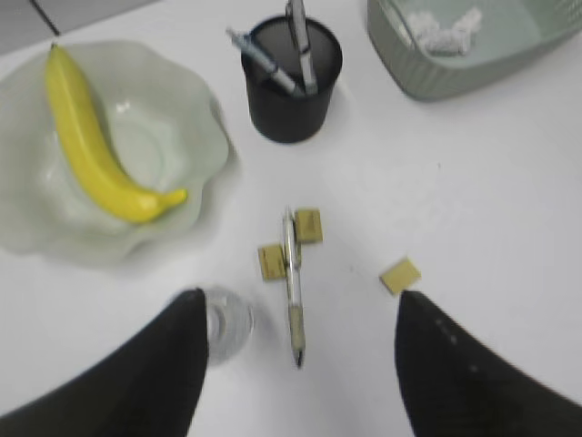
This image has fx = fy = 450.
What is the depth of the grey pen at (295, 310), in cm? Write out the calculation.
Real size: about 14.1 cm
Endpoints: (288, 208), (299, 366)
Size in the image = sqrt((299 - 288)^2 + (366 - 208)^2) = 158 px
Depth = focal length * real size / size in the image = 450 * 14.1 / 158 = 40.2 cm
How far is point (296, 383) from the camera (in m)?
0.39
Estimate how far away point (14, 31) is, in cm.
42.8
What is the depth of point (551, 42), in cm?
38.4
